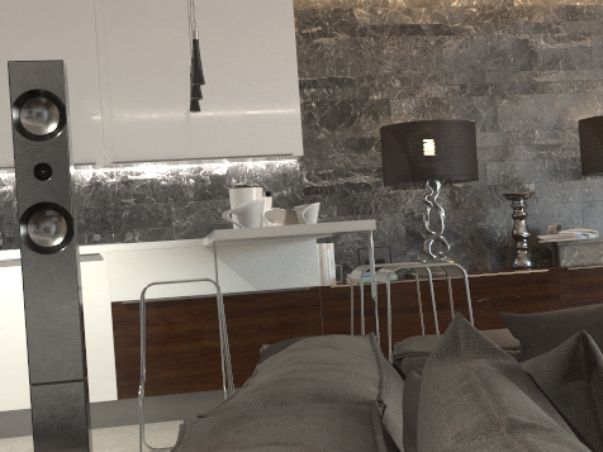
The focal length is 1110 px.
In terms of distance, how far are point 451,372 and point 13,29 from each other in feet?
19.6

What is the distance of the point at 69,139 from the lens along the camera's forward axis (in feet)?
6.92

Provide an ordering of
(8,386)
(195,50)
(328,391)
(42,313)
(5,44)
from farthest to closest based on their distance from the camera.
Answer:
1. (5,44)
2. (8,386)
3. (195,50)
4. (42,313)
5. (328,391)

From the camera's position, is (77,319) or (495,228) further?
(495,228)

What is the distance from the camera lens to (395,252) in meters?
7.18

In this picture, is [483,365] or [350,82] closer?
[483,365]

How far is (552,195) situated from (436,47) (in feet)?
4.10

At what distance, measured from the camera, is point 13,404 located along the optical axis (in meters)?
6.22

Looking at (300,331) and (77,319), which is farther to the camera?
(300,331)

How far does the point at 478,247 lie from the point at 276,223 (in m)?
1.50

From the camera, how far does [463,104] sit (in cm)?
725

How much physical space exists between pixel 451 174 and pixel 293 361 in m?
4.62

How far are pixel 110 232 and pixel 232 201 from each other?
88cm

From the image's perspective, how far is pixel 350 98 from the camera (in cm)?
718

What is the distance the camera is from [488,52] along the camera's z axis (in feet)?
23.9

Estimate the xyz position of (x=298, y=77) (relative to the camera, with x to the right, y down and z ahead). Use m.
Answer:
(-0.01, -0.94, 7.15)

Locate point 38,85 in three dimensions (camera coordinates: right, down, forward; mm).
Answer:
(-465, -252, 2096)

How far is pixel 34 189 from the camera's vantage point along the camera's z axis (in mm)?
2090

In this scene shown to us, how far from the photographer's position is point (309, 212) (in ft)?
16.4

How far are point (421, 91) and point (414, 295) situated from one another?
4.89 ft

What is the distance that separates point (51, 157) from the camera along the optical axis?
82.5 inches

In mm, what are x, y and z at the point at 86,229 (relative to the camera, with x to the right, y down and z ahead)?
(-1269, 24, 6955)

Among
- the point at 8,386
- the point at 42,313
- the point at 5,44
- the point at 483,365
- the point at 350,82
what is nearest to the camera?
the point at 483,365
